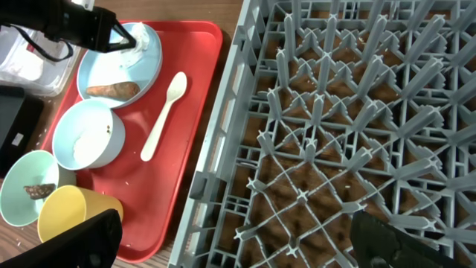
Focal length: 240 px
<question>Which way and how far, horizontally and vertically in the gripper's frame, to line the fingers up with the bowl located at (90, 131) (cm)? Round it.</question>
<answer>Left 27 cm; down 11 cm.</answer>
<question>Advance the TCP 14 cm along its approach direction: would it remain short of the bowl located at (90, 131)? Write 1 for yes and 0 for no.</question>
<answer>1</answer>
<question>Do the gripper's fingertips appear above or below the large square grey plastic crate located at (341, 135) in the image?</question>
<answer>Below.</answer>
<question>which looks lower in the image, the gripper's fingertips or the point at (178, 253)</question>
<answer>The point at (178, 253).</answer>
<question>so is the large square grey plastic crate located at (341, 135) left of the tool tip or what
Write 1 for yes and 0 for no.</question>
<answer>0</answer>
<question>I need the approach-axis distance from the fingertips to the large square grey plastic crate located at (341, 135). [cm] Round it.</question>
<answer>About 22 cm.</answer>
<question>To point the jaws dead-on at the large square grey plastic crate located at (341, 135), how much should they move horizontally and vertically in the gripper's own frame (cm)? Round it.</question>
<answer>Right 14 cm; down 7 cm.</answer>
